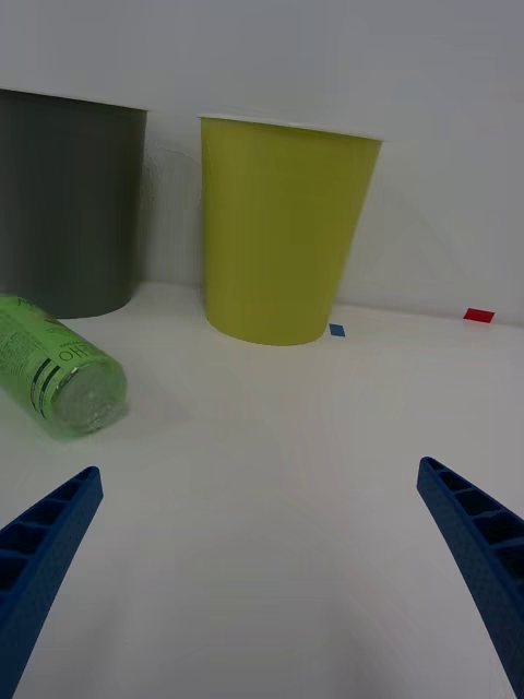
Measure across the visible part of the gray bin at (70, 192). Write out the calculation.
True size: about 22.6 cm
Edge pixels: (62, 317), (73, 100)
Size in the image = sqrt((73 - 62)^2 + (317 - 100)^2) = 217 px
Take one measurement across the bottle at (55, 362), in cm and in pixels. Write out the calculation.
True size: about 6.4 cm
Edge pixels: (25, 407), (75, 334)
Size in the image = sqrt((75 - 25)^2 + (407 - 334)^2) = 88 px
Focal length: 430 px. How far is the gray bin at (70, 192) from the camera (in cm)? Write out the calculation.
Distance from the camera = focal length * true size / size in the image = 430 * 22.6 / 217 = 44.8 cm
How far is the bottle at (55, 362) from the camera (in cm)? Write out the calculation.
Distance from the camera = focal length * true size / size in the image = 430 * 6.4 / 88 = 31.3 cm
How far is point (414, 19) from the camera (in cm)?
49.5
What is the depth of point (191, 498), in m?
0.280
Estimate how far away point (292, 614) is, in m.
0.219
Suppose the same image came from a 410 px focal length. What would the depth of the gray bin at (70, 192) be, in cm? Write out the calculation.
Distance from the camera = focal length * true size / size in the image = 410 * 22.6 / 217 = 42.7 cm
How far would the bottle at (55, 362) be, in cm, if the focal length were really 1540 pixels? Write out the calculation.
Distance from the camera = focal length * true size / size in the image = 1540 * 6.4 / 88 = 112.0 cm
